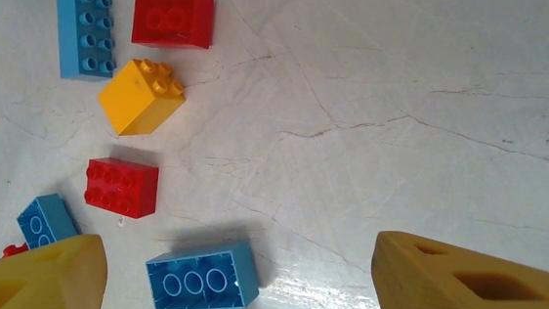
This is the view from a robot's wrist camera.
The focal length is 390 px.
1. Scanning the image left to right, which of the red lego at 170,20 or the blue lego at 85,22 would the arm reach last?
the red lego
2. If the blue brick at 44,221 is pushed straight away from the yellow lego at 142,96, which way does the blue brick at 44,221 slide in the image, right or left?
left
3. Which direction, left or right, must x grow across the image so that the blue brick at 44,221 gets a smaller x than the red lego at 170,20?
right
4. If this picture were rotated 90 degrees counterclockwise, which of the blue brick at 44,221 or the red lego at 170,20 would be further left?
the red lego
